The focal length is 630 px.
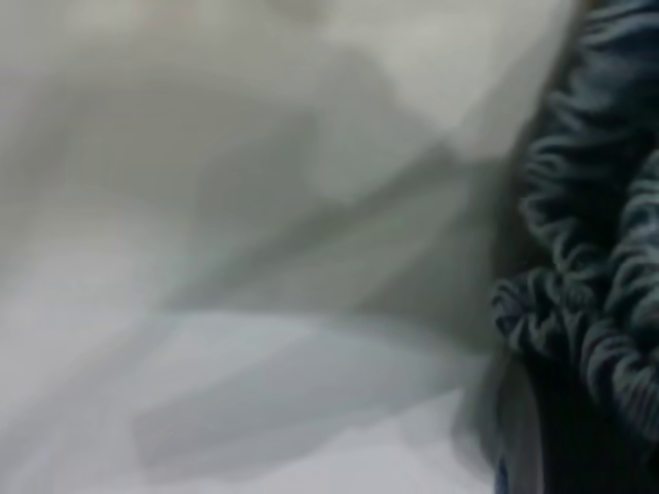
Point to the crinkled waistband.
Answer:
(597, 256)

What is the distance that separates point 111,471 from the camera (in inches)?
4.24

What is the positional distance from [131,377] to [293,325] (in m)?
0.028

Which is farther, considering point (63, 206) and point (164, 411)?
point (164, 411)

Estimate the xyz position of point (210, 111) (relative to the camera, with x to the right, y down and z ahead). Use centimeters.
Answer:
(-1.6, -1.8, 8.1)

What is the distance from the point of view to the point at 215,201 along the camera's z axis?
3.49 inches

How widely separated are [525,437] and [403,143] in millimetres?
49

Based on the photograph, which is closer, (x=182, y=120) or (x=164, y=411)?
(x=182, y=120)

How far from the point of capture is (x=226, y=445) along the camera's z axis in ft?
0.390

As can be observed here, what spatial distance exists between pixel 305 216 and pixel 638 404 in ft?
0.202

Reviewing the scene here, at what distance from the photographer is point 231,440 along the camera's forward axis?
119 mm

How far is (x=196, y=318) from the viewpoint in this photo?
9.9cm

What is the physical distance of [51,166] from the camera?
7.5cm

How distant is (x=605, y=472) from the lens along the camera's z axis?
8.2cm

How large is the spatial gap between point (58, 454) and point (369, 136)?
0.069 m

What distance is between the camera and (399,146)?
0.326 feet

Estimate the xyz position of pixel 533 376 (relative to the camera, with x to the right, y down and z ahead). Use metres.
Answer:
(0.034, 0.021, 0.109)
